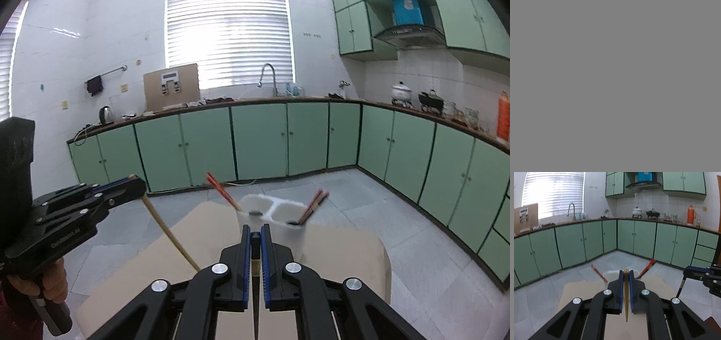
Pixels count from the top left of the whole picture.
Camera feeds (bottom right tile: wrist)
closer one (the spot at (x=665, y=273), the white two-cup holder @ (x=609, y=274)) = the white two-cup holder @ (x=609, y=274)
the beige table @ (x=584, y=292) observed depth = 0.46 m
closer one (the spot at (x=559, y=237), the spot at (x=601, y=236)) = the spot at (x=559, y=237)
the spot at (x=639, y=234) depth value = 1.84 m
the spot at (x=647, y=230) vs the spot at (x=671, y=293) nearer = the spot at (x=671, y=293)
